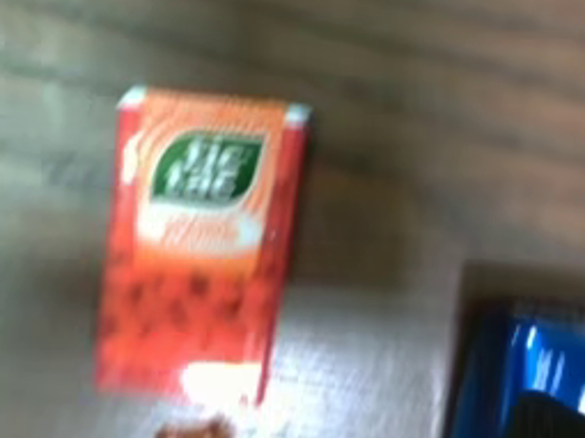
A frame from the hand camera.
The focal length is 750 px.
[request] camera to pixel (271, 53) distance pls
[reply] About 16.3 centimetres from the camera.
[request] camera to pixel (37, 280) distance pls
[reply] About 16.2 centimetres from the camera.
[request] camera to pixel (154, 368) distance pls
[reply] About 15.9 centimetres from the camera.
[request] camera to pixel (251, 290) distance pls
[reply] About 15.7 centimetres from the camera.
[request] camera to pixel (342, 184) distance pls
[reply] About 17.0 centimetres from the camera.
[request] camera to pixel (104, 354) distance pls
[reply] About 15.8 centimetres from the camera.
